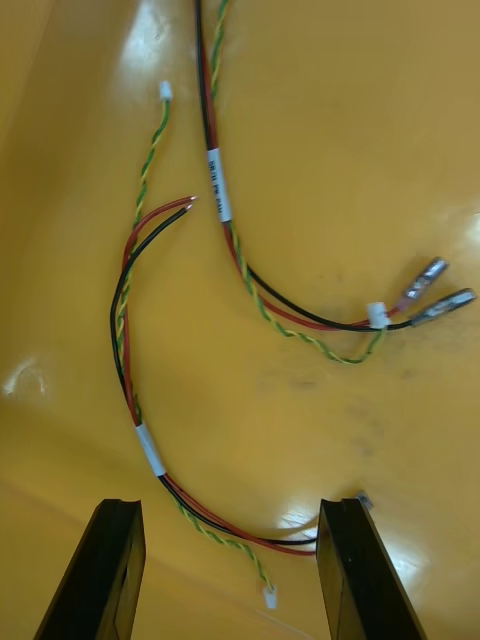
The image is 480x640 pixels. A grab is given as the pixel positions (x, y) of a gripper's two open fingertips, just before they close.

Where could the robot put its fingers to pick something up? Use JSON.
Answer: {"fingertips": [[96, 260], [159, 293]]}

